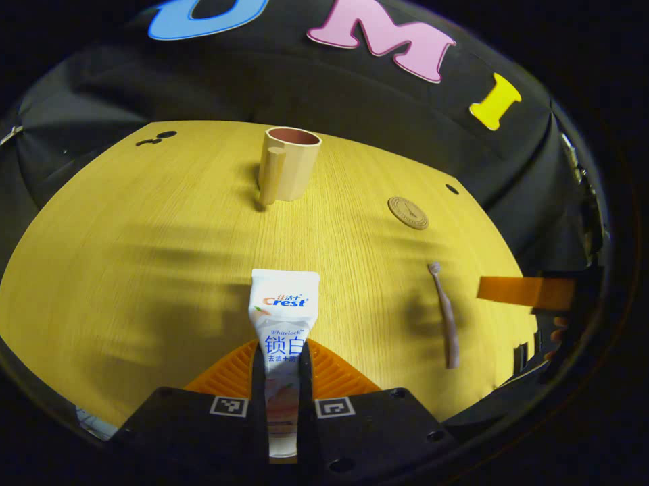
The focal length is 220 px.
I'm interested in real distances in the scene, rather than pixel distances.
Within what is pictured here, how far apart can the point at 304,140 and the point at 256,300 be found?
10.38 inches

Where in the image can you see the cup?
[289,164]

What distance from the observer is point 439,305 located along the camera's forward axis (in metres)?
0.271

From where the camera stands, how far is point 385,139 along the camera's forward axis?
56.8cm

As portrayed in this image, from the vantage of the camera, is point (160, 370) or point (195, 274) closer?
point (160, 370)

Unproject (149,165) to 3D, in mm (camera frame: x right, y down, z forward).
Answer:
(-305, -168, 271)

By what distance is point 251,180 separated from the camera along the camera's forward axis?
31.4cm

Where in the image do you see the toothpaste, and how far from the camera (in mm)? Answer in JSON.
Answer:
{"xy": [284, 317], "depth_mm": 124}

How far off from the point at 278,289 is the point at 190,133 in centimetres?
50.7

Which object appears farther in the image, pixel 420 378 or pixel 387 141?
pixel 387 141

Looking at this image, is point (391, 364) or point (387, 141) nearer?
point (391, 364)

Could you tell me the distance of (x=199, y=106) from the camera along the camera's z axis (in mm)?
401

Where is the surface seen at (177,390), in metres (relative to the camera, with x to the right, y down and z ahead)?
(-0.056, 0.070, 0.053)

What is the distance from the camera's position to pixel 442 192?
1.824 feet

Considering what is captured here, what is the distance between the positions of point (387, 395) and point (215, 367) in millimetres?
88

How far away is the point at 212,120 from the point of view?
0.461 meters

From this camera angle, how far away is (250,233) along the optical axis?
0.243 meters

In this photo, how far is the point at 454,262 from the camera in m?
0.352

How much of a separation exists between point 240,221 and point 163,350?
0.188 metres
